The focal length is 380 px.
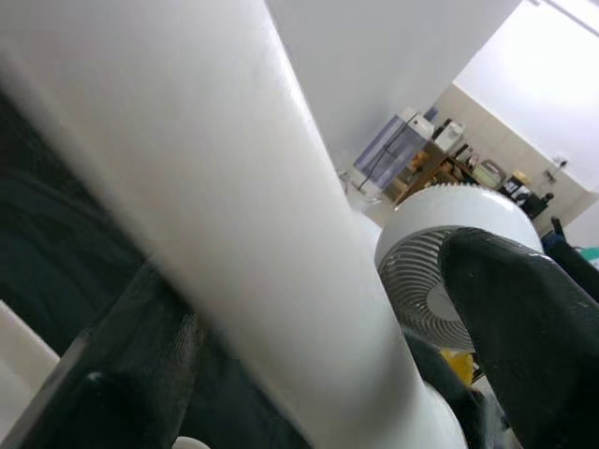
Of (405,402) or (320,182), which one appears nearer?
(320,182)

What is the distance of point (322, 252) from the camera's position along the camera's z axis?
6.3 centimetres

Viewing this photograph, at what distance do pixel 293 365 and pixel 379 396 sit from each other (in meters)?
0.023

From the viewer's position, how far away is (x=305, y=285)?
0.062 m

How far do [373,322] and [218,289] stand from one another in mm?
32

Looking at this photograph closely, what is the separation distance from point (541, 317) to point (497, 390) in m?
0.021

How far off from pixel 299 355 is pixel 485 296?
40mm

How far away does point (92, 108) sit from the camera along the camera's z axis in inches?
2.36

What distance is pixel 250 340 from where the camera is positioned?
6.5cm

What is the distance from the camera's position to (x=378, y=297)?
0.079m

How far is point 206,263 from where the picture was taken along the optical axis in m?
0.060

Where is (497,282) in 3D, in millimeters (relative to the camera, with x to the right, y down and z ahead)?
(38, 12, 73)

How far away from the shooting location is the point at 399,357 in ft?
0.269

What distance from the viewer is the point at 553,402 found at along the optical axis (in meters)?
0.060

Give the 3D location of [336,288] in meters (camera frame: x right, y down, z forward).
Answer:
(0.006, 0.011, 0.066)

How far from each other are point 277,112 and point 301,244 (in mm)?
21

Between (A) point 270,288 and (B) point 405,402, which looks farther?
(B) point 405,402

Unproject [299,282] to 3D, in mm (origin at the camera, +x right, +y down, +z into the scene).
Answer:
(-1, 10, 61)

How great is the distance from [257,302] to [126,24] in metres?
0.046

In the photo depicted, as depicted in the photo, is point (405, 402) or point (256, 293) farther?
point (405, 402)

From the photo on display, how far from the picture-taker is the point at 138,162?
0.061 metres
